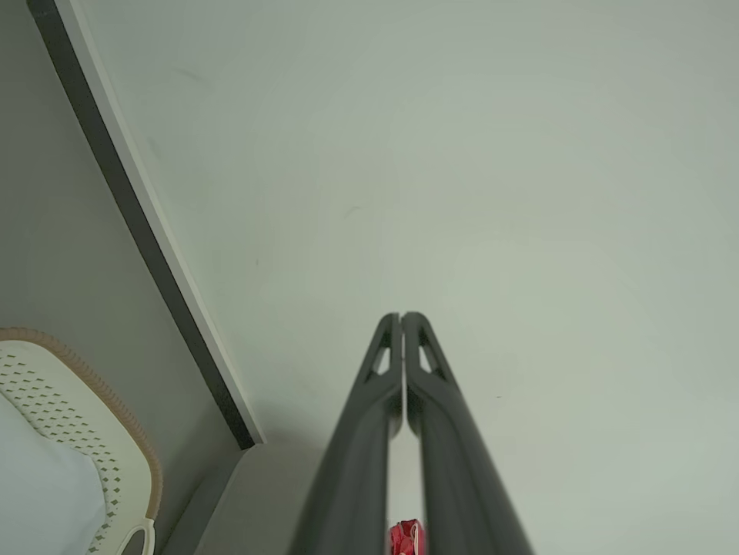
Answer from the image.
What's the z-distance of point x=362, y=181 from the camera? 22.3 inches
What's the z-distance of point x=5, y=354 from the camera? 14.2 inches
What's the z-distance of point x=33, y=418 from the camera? 16.6 inches
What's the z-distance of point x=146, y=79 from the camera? 21.3 inches
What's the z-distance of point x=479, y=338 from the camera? 26.4 inches
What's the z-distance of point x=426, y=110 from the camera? 20.0 inches
